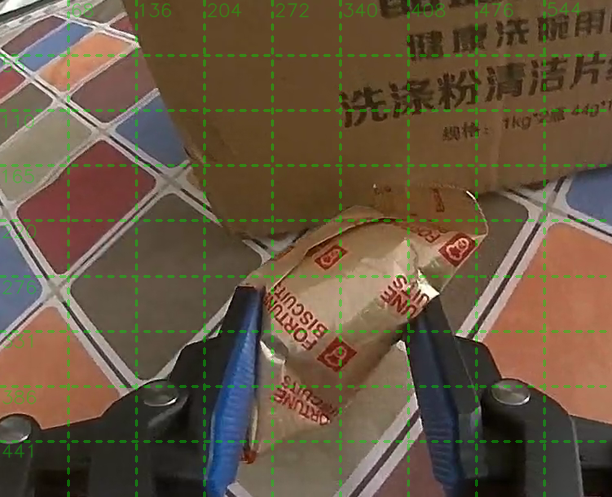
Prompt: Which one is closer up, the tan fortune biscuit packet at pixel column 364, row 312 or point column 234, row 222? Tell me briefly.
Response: Looks like the tan fortune biscuit packet at pixel column 364, row 312.

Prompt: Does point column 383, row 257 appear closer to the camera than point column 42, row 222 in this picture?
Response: Yes.

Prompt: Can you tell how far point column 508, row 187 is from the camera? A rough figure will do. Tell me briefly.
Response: 18 cm.

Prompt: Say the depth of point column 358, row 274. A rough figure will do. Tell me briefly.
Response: 11 cm.

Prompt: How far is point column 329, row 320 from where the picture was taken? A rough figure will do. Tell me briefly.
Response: I'd estimate 11 cm.

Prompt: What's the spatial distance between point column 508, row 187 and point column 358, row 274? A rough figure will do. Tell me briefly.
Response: Approximately 9 cm.

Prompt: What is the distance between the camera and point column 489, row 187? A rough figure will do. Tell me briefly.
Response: Estimated at 17 cm.

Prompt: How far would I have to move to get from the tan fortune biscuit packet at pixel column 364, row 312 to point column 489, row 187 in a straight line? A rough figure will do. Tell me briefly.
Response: My estimate is 9 cm.

